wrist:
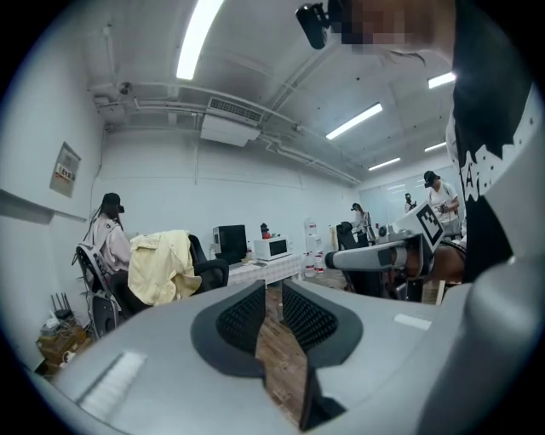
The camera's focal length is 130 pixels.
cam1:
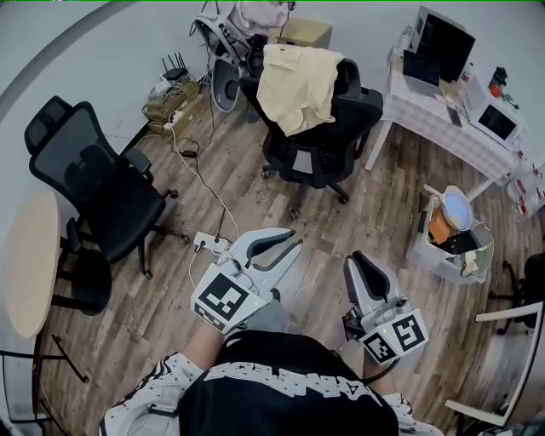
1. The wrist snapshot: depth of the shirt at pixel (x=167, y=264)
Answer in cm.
35 cm
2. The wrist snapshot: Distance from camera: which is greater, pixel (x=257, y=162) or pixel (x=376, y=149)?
pixel (x=376, y=149)
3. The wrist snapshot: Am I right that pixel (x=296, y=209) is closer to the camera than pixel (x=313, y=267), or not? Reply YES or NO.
NO
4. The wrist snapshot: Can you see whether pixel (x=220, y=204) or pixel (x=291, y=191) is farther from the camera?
pixel (x=291, y=191)
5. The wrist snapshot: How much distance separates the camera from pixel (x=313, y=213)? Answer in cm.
360 cm
